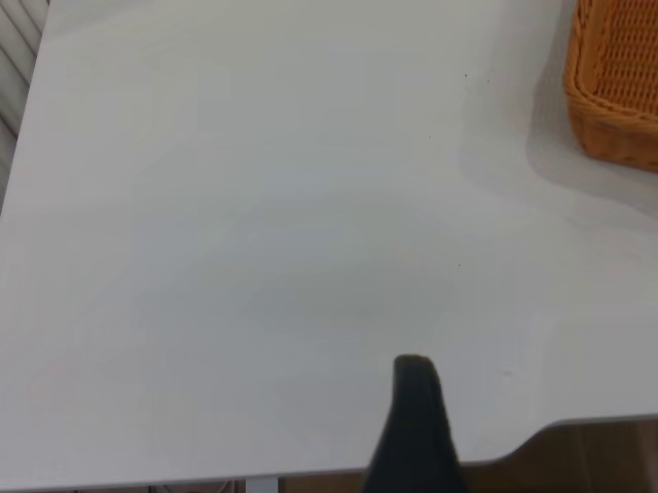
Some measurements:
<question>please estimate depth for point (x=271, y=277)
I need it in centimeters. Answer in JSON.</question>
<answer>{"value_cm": 52.2}</answer>
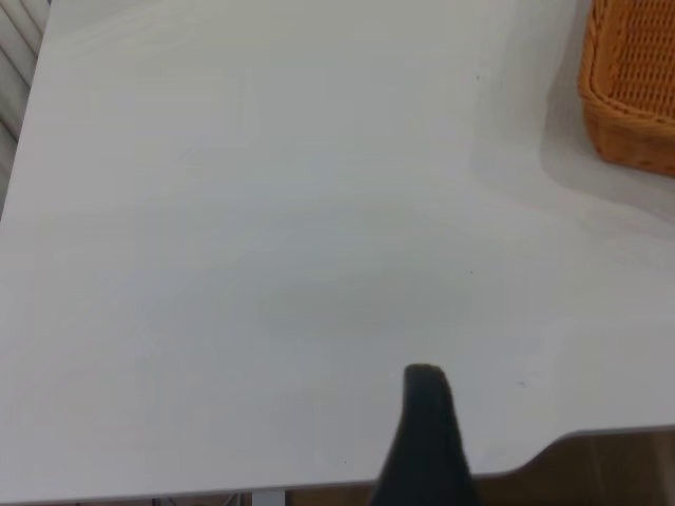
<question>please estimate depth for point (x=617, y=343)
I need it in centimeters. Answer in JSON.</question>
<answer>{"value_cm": 48.5}</answer>
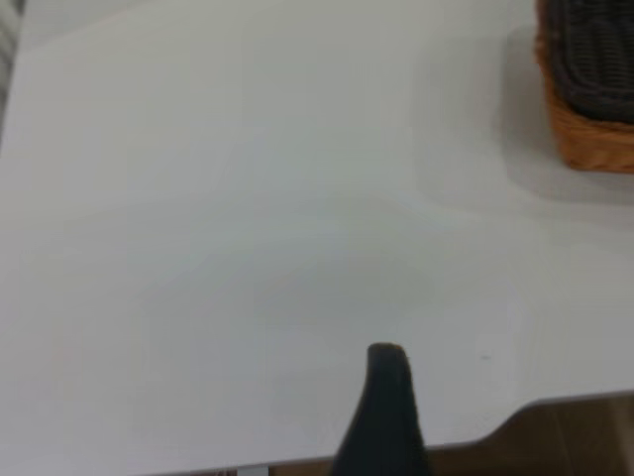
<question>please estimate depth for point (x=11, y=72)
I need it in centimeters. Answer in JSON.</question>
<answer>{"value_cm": 65.0}</answer>
